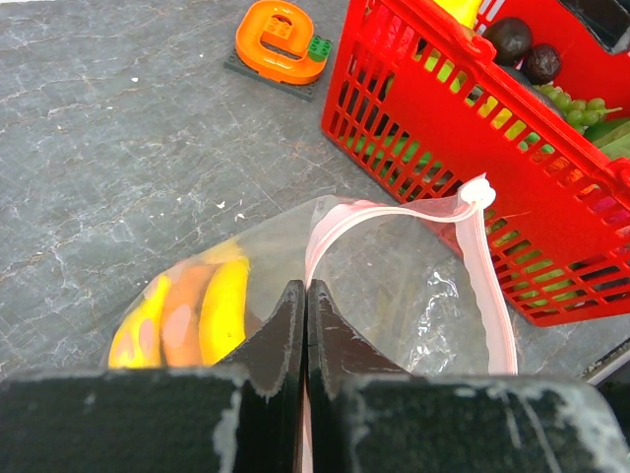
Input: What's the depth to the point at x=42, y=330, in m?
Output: ~0.375 metres
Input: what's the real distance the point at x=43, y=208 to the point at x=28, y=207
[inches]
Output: ~0.6 inches
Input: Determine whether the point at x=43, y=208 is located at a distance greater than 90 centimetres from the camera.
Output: No
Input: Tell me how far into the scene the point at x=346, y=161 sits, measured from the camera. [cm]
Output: ~56.1 centimetres
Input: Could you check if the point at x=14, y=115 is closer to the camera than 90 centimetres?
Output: Yes
